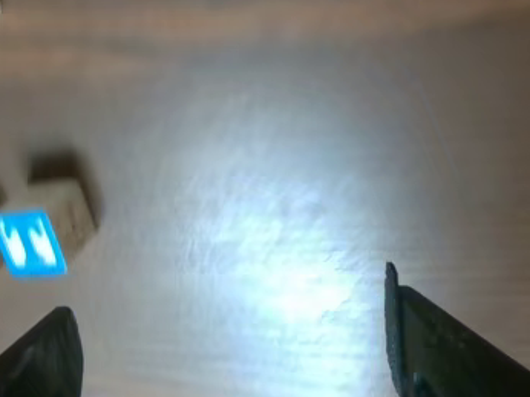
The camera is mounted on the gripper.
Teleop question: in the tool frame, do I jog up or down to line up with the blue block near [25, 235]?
down
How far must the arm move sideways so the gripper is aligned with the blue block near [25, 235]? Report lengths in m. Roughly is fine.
left by 0.08
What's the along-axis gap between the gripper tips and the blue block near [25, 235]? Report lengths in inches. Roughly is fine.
4
